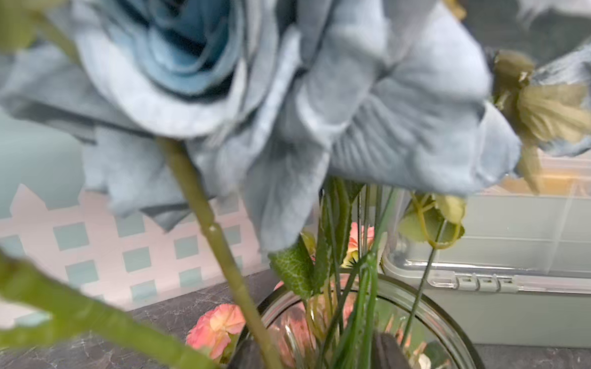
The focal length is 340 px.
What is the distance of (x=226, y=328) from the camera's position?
1.018 feet

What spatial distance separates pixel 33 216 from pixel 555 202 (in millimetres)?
533

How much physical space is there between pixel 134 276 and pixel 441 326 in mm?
420

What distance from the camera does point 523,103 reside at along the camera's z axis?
140mm

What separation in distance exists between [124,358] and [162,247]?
12.7 cm

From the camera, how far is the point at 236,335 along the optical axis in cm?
30.9

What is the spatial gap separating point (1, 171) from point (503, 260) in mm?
509

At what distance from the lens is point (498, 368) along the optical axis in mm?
362

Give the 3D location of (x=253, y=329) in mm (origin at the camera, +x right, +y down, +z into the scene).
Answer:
(-13, 44, 111)

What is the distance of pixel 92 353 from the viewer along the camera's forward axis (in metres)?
0.383

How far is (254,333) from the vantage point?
11.2 cm

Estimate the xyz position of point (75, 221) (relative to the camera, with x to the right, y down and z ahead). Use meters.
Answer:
(-0.254, 0.039, 0.405)

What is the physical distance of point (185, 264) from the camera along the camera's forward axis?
48.1 centimetres

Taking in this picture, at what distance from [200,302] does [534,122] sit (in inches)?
16.27

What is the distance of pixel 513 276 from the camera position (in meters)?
0.315

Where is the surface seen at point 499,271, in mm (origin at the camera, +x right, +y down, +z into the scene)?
(198, 78, 317)

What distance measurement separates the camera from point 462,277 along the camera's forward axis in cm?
31.4
